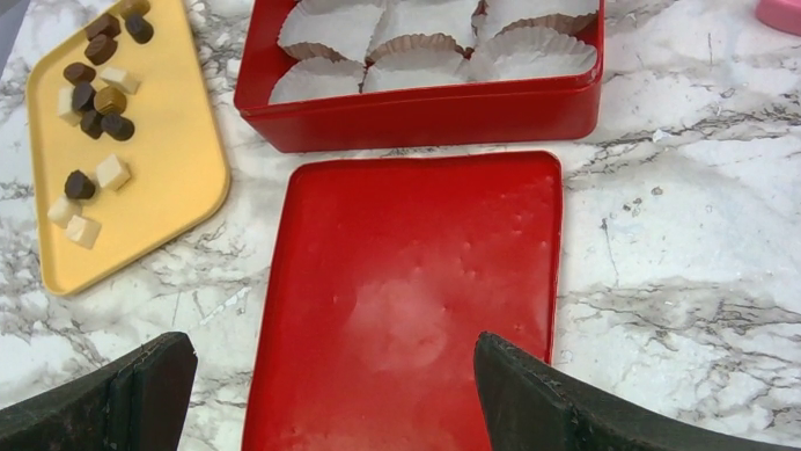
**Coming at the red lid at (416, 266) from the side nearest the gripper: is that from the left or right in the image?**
left

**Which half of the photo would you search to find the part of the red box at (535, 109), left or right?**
right

